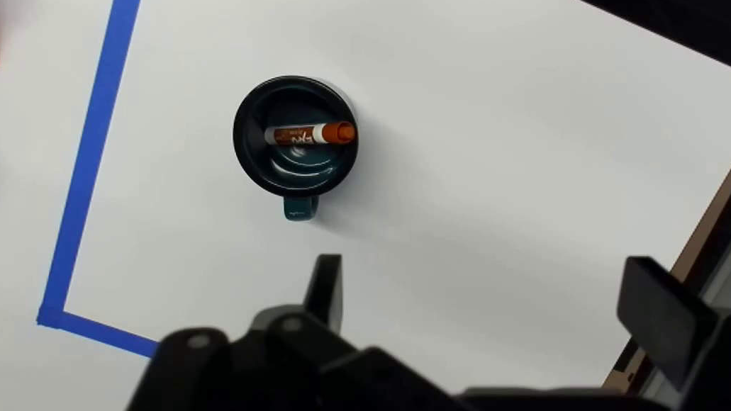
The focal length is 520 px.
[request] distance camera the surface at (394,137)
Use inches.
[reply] about 20.7in
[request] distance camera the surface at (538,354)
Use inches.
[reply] about 23.0in
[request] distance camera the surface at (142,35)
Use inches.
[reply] about 19.9in
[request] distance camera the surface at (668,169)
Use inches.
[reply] about 20.5in
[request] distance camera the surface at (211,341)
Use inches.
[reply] about 4.2in
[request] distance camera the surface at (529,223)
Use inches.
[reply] about 21.4in
